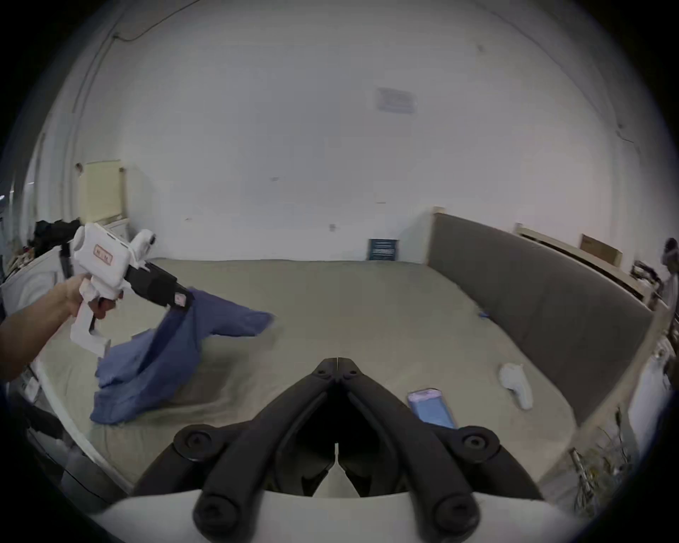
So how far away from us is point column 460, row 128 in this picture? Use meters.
0.930 m
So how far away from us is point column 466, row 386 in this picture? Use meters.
0.353 m
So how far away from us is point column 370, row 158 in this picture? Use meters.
1.017 m
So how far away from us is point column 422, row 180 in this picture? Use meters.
1.069 m
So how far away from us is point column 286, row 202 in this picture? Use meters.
1.091 m
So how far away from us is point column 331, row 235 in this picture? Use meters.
1.175 m
